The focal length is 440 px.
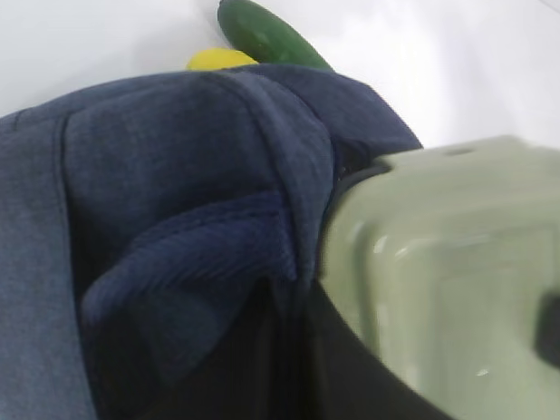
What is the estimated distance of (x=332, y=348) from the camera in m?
0.085

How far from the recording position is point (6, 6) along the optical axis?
0.802 feet

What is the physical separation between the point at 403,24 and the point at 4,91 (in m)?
0.342

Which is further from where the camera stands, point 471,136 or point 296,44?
point 471,136

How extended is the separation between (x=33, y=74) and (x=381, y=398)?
0.858 feet

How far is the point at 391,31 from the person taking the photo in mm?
414

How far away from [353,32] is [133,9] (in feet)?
0.630

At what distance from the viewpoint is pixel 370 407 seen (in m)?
0.066

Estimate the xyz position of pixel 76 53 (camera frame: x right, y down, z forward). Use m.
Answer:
(-0.121, -0.093, 0.264)

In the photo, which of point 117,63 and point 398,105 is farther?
point 398,105

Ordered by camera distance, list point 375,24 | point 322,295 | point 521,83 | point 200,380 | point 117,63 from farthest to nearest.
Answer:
point 521,83 > point 375,24 > point 117,63 > point 322,295 > point 200,380

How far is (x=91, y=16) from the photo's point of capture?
0.269 metres

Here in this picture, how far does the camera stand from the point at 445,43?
45.8 centimetres

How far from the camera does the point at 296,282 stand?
10.6cm

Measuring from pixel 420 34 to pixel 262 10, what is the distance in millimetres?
191

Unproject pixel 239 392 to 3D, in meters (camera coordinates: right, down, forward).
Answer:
(-0.006, 0.028, 0.071)

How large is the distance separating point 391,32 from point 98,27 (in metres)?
0.264

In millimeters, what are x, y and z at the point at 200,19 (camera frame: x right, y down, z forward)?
(-55, -133, 308)

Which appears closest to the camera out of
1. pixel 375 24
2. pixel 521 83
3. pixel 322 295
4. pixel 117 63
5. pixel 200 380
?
pixel 200 380

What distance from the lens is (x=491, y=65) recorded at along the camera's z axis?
0.503 meters

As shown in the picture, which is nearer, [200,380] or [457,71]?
[200,380]

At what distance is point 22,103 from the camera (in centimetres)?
24.9
